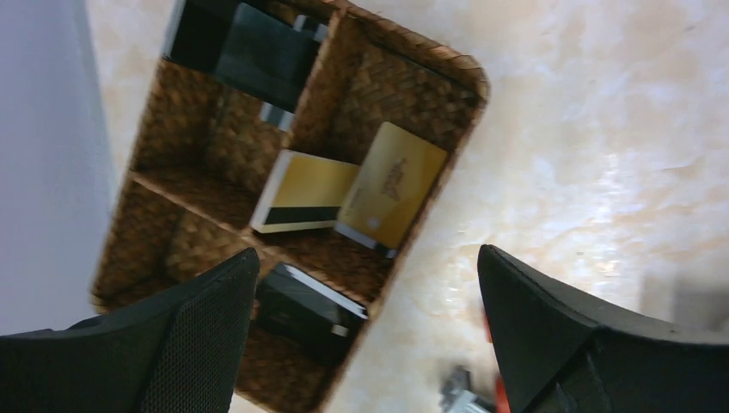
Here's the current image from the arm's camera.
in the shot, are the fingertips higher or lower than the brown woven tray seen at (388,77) lower
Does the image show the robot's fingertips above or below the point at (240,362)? above
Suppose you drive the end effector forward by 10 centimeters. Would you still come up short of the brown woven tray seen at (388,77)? yep
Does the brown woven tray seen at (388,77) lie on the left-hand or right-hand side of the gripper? right
